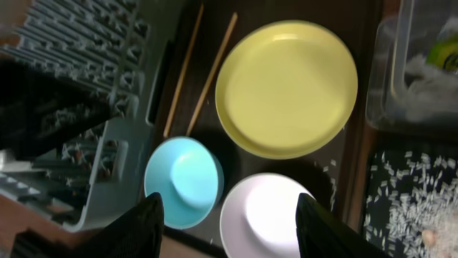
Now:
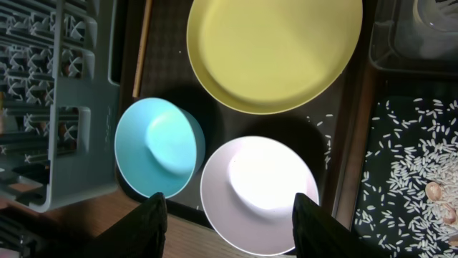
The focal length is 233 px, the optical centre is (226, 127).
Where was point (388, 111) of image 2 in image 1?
[384, 163]
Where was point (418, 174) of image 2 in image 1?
[414, 222]
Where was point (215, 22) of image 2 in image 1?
[240, 81]
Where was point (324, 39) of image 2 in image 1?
[329, 100]
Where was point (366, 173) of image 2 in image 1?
[368, 217]
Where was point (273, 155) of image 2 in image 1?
[284, 195]
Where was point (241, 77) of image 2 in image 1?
[259, 127]
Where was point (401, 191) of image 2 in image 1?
[400, 237]
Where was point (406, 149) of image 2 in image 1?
[401, 198]
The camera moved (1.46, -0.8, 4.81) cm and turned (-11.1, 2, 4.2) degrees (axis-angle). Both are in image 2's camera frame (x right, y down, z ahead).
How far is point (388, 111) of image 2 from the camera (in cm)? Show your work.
In image 1: (384, 163)
Lens distortion: small
Without the rotation = (384, 163) rotated by (11.1, -2, -4.2) degrees = (372, 106)
Shift in x = 372 − 388 = -16 px
Pixels from centre = 372 − 226 = 146 px
Depth = (focal length × move right − pixels from centre × move ahead) / shift = (233 × 1.46 − 146 × 4.81) / (-16) = (340.18 − 702.26) / (-16) = -362.08 / (-16) = 22.6 cm
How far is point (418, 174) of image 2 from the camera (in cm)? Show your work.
In image 1: (414, 222)
Lens distortion: small
Without the rotation = (414, 222) rotated by (11.1, -2, -4.2) degrees = (396, 159)
Shift in x = 396 − 418 = -22 px
Pixels from centre = 396 − 226 = 170 px
Depth = (focal length × move right − pixels from centre × move ahead) / shift = (233 × 1.46 − 170 × 4.81) / (-22) = (340.18 − 817.7) / (-22) = -477.52 / (-22) = 21.7 cm
